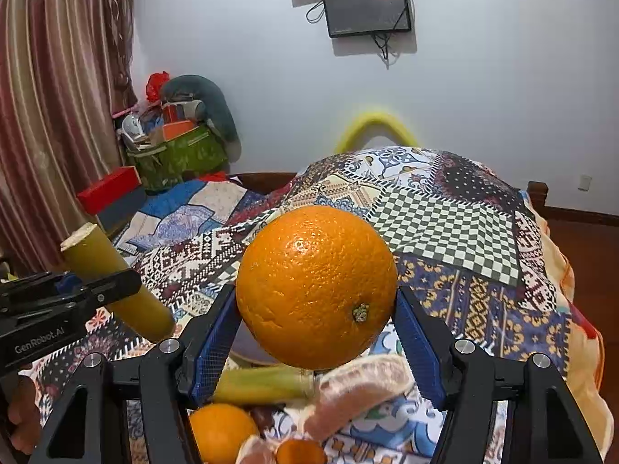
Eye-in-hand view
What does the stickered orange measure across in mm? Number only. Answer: 60
